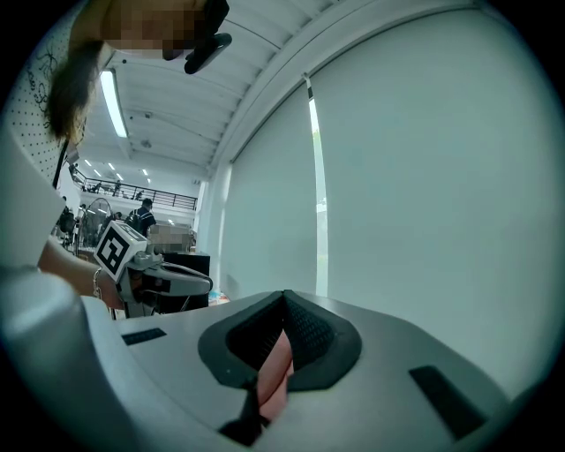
Where in the image do you see a wall, and how far from the camera (in metres)?
Answer: (x=269, y=207), 0.964 m
